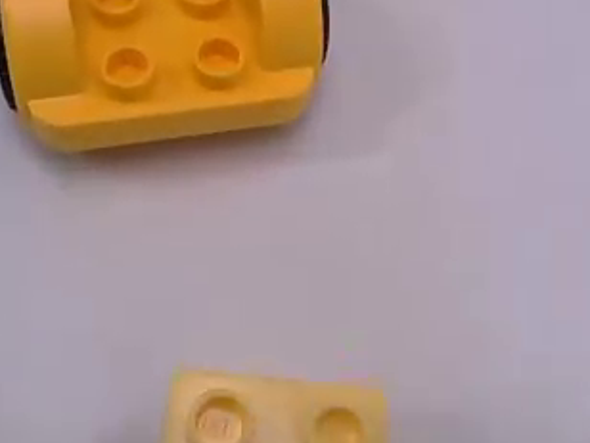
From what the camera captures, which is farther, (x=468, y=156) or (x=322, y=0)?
(x=468, y=156)

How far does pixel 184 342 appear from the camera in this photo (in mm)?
133

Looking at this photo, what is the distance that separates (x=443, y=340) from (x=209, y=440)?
54mm

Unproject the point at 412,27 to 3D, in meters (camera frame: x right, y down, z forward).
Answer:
(0.027, -0.044, 0.169)

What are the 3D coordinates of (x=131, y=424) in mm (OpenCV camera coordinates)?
(-27, 33, 126)

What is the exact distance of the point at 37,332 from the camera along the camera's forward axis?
13.0cm

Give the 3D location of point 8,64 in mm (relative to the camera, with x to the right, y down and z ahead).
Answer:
(-49, -27, 124)

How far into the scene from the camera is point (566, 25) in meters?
0.176

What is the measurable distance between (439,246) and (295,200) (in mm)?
29

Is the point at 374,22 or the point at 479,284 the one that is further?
the point at 374,22

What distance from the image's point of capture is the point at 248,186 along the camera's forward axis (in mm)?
147

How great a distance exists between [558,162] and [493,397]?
5.3 cm

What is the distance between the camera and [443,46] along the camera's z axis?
0.169 meters

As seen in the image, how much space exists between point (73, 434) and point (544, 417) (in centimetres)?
8.1

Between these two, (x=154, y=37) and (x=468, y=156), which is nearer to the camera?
(x=154, y=37)

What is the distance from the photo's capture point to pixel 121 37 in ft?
0.430

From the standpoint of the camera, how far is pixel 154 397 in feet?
0.422

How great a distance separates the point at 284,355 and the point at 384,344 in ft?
0.060

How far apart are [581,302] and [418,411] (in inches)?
1.56

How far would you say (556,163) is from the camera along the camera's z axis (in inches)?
6.29

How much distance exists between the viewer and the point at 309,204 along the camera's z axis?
148 mm
